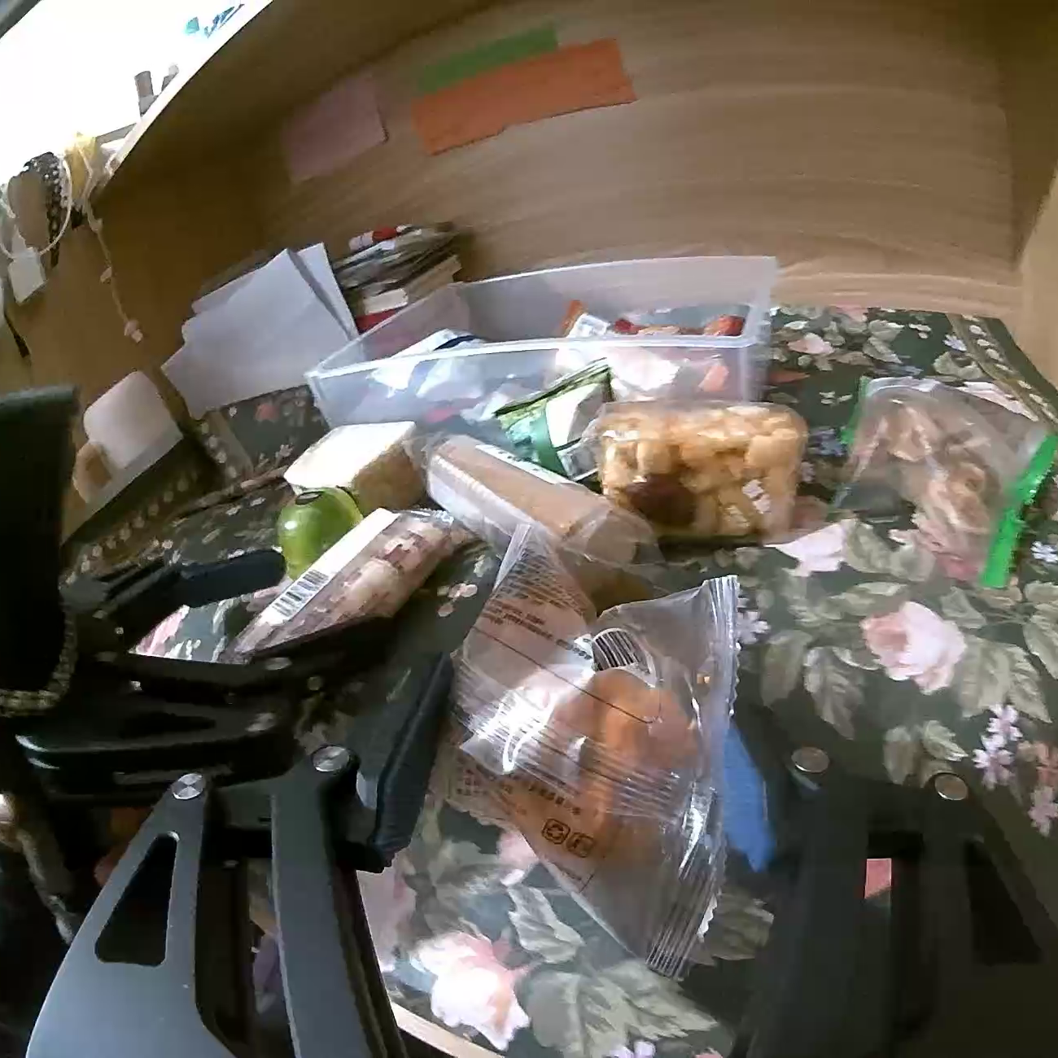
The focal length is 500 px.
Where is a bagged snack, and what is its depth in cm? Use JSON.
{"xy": [704, 472], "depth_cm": 16.7}
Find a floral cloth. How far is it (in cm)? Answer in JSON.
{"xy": [876, 633], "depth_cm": 13.1}
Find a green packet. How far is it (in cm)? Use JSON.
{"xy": [546, 424], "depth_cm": 20.0}
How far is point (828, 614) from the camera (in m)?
0.145
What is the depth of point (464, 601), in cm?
19.5
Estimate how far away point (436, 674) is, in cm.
10.7
